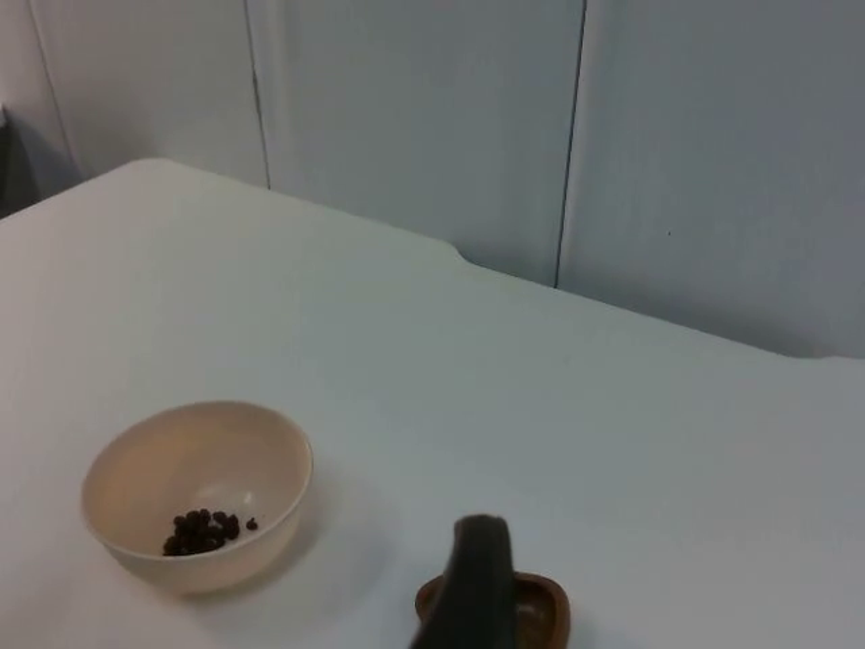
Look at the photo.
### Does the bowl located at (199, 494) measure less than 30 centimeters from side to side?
Yep

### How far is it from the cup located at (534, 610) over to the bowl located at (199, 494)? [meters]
0.254 meters

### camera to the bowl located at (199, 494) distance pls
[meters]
0.599 meters

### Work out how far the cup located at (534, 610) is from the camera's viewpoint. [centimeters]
51.1 centimeters

